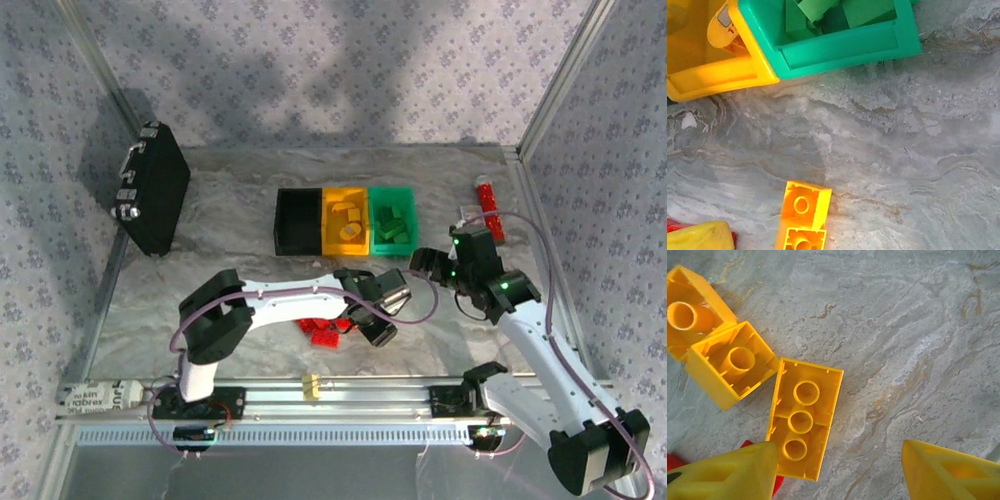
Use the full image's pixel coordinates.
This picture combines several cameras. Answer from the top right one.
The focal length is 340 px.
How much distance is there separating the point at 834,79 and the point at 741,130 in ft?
0.35

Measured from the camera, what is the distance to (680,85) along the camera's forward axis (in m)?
0.32

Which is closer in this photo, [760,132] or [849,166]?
[849,166]

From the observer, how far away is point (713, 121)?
1.157ft

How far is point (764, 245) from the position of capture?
30.5 centimetres

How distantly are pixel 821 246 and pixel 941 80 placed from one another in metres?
0.16

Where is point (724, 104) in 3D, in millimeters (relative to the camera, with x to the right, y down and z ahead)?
(-109, -21, 349)

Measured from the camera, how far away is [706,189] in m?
0.34

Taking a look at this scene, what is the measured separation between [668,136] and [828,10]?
227 mm

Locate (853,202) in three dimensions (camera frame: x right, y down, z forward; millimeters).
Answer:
(16, 62, 272)

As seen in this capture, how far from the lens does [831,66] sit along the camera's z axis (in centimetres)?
26.1

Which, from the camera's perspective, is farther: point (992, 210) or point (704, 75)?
point (704, 75)

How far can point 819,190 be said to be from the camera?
265mm

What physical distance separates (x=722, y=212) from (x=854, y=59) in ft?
0.64

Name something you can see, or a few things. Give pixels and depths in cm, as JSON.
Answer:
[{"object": "green bin", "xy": [835, 50], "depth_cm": 25.2}]

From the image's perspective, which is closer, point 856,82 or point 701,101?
point 856,82

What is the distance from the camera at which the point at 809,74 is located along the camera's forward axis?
27.1 centimetres

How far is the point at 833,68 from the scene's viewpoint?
0.26 m
